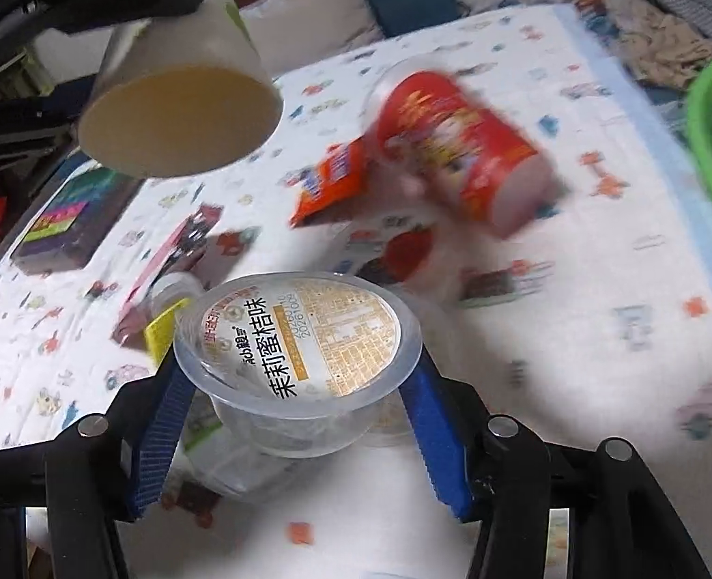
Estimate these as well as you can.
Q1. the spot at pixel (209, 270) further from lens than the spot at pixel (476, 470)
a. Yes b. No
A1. a

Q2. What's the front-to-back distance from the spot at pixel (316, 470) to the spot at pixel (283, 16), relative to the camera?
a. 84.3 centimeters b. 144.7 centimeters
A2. a

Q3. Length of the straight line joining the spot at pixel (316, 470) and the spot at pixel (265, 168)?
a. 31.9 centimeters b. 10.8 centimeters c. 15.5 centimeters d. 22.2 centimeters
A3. a

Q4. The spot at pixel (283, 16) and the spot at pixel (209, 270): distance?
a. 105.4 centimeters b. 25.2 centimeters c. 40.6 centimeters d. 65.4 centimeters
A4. a

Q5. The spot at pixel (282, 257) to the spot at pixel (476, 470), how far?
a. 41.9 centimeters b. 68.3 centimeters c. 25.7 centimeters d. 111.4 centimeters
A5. c

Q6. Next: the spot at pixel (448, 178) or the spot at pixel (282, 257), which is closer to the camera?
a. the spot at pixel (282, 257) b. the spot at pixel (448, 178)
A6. b

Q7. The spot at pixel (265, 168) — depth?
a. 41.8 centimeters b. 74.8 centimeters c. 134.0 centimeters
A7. a

